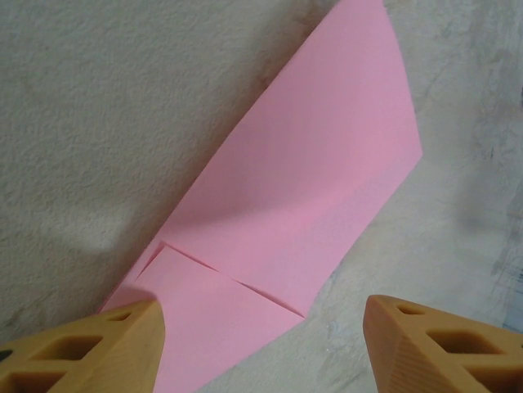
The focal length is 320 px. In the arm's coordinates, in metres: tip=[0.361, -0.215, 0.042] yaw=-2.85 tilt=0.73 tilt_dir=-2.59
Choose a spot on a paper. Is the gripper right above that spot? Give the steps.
Paper: pixel (307, 168)
Going straight down, the gripper lands at: (218, 280)
Gap right in the image ~ 0.039 m
Gap up in the image ~ 0.035 m
Image right, in the arm's axes = (cos(yaw), sin(yaw)) = (cos(-2.85), sin(-2.85)) = (-0.958, -0.287)
Image up, in the arm's axes = (-sin(yaw), cos(yaw)) = (0.287, -0.958)
Move = gap right * image right + gap up * image up = 0.039 * (-0.958, -0.287) + 0.035 * (0.287, -0.958) = (-0.027, -0.045) m
New position = tip + move = (0.361, -0.215) + (-0.027, -0.045) = (0.334, -0.260) m
Distance to move = sqrt((-0.027)**2 + (-0.045)**2) = 0.052 m
Lined up (within 0.02 m)? 0.052 >= 0.02, so no
